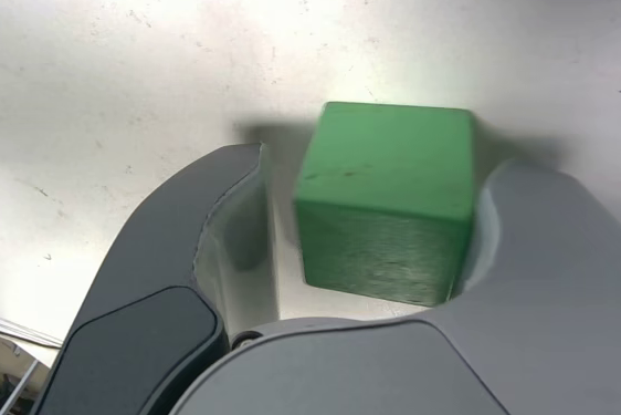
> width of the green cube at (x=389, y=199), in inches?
1.5 in, roughly.
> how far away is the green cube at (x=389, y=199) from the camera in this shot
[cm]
It's 9.5 cm away.
